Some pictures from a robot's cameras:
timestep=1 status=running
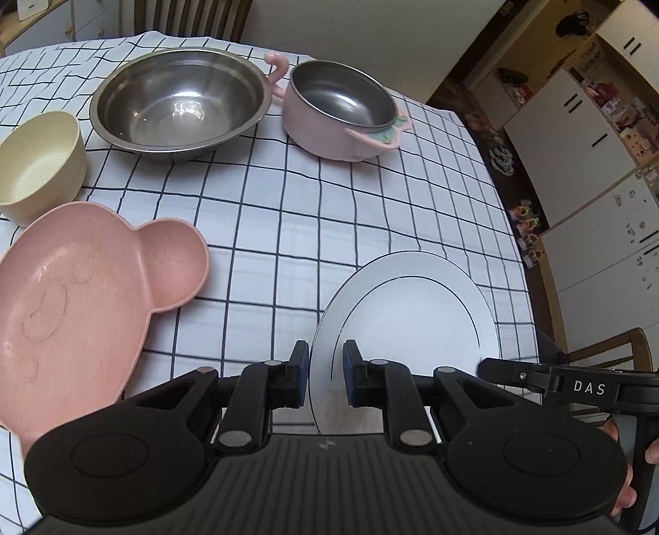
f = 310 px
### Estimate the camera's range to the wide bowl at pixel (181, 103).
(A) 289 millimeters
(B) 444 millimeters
A

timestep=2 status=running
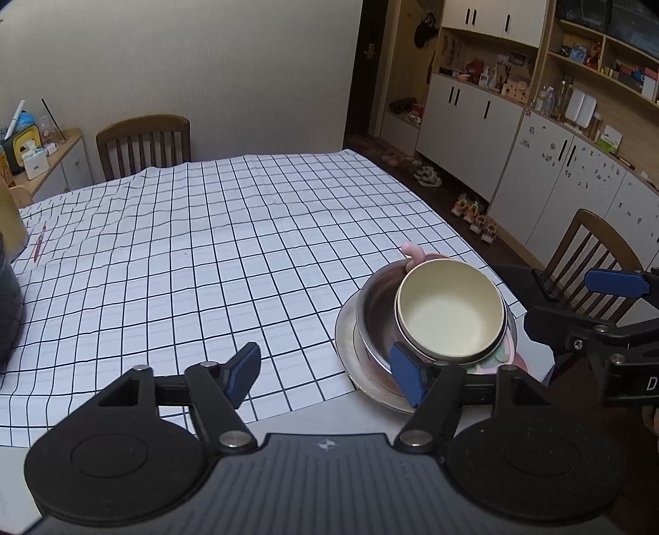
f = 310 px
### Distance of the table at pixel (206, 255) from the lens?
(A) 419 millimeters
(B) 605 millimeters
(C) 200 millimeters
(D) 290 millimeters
A

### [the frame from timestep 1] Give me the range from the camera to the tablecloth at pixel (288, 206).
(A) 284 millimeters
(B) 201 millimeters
A

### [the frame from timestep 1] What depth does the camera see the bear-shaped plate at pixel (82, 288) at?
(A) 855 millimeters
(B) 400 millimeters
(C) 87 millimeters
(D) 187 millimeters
D

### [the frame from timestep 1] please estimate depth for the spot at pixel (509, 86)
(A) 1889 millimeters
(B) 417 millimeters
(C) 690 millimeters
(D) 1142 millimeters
A

